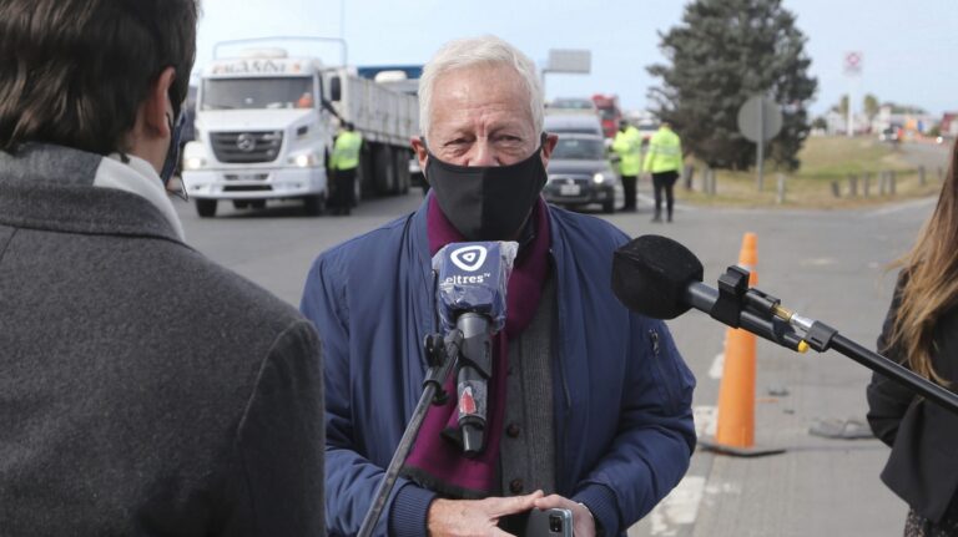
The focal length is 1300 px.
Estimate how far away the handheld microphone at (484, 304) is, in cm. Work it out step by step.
Edge pixels: (502, 241), (465, 452)
Physical size parallel to the image plane ≈ 39.0 cm
Apparent size = √((502 − 465)² + (452 − 241)²) = 214 px
Distance = focal length × physical size ÷ apparent size = 1300 × 39.0 ÷ 214 = 236.9 cm
